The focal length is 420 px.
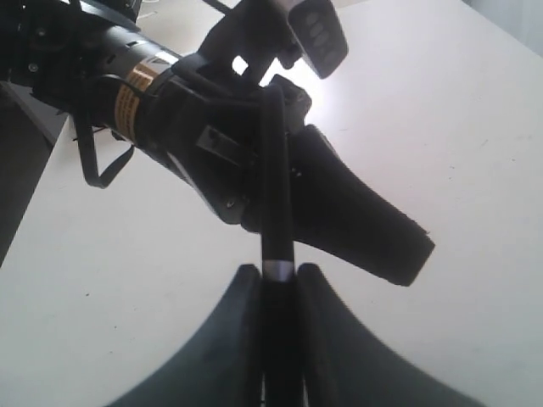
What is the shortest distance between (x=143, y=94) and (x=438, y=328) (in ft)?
0.95

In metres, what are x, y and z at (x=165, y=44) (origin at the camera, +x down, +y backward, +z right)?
(-0.327, -0.974, -0.242)

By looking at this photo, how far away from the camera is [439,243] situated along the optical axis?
0.40m

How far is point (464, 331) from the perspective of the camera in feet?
1.10

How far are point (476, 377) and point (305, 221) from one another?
21.7 centimetres

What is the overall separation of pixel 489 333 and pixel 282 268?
29.6cm

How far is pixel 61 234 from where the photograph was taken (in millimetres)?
551

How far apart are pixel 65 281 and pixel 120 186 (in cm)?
16.1

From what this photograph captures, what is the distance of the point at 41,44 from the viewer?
0.784 feet

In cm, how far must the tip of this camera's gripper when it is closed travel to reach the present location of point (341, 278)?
29.2

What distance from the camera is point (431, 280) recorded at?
37.6 cm

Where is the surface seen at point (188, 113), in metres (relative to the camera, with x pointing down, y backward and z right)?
(-0.033, -0.190, -0.037)

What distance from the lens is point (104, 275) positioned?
0.48 m

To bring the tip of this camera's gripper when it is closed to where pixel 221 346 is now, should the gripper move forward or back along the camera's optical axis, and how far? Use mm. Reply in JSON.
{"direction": "back", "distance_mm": 42}

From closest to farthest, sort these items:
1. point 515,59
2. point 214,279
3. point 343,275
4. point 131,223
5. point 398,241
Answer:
point 398,241 < point 343,275 < point 214,279 < point 131,223 < point 515,59

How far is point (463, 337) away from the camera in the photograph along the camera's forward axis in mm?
332

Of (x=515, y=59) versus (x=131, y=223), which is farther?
(x=515, y=59)

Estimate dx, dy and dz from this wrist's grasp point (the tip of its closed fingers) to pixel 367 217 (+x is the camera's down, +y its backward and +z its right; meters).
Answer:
(-0.019, -0.067, 0.042)

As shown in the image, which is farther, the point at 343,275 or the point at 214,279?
the point at 214,279

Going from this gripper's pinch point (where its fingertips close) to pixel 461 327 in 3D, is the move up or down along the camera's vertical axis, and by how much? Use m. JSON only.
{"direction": "down", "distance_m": 0.081}

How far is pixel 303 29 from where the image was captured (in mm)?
215

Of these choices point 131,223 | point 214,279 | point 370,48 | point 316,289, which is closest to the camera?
point 316,289

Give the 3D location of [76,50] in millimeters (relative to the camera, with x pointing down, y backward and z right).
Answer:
(-78, -244, -112)

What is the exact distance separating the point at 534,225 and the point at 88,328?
0.44m

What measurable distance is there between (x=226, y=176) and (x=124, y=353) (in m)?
0.28

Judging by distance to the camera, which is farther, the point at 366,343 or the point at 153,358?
the point at 153,358

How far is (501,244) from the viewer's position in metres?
0.39
